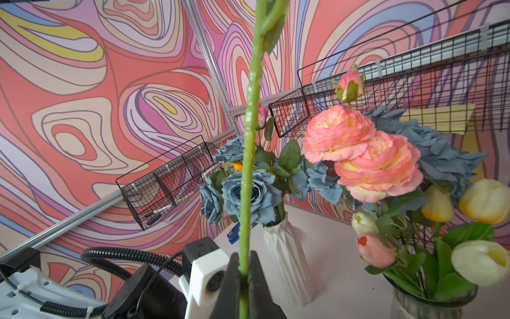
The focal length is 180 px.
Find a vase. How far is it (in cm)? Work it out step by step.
Pixel: (280, 238)
Edges: (277, 266), (304, 254)
Span in pixels = √((304 - 277)² + (266 - 254)²) = 30 px
True span ≈ 7.3 cm
Depth = focal length × true span / span in pixels = 180 × 7.3 / 30 = 43.8 cm
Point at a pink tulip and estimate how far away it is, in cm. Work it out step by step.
Pixel: (378, 255)
Edges: (366, 261), (382, 241)
Span in pixels = √((382 - 366)² + (261 - 241)²) = 26 px
True span ≈ 3.0 cm
Depth = focal length × true span / span in pixels = 180 × 3.0 / 26 = 20.8 cm
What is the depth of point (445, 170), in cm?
20.1
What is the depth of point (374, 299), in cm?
41.7
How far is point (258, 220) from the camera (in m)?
0.303
